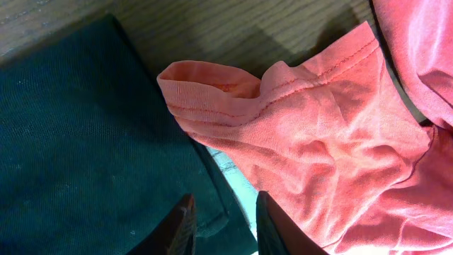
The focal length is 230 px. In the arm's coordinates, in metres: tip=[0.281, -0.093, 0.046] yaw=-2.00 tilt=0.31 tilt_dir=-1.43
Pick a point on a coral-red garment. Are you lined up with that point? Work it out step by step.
Coral-red garment: at (415, 20)
Going straight down, the gripper lands at: (202, 161)
Gap right in the image ≈ 0.137 m
Gap up in the image ≈ 0.086 m
Image right, in the arm's axes = (cos(yaw), sin(yaw)) = (cos(-2.00), sin(-2.00)) = (-0.416, -0.909)
Image up, in the arm's axes = (-sin(yaw), cos(yaw)) = (0.909, -0.416)
Move = gap right × image right + gap up × image up = 0.137 × (-0.416, -0.909) + 0.086 × (0.909, -0.416) = (0.021, -0.160) m
Goal = tip + move = (0.281, -0.093) + (0.021, -0.160) = (0.302, -0.253) m
Length of the move = √(0.021² + (-0.160)²) = 0.161 m
Lined up (within 0.02 m)? 0.161 ≥ 0.02, so no
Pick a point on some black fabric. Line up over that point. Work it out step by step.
Black fabric: at (102, 163)
Going straight down, the gripper lands at: (202, 161)
Gap right in the image ≈ -0.056 m
Gap up in the image ≈ 0.005 m
Image right, in the arm's axes = (cos(yaw), sin(yaw)) = (cos(-2.00), sin(-2.00)) = (-0.416, -0.909)
Image up, in the arm's axes = (-sin(yaw), cos(yaw)) = (0.909, -0.416)
Move = gap right × image right + gap up × image up = -0.056 × (-0.416, -0.909) + 0.005 × (0.909, -0.416) = (0.028, 0.049) m
Goal = tip + move = (0.281, -0.093) + (0.028, 0.049) = (0.309, -0.044) m
Length of the move = √(0.028² + 0.049²) = 0.056 m
Lined up before the move (within 0.02 m)? 0.056 ≥ 0.02, so no
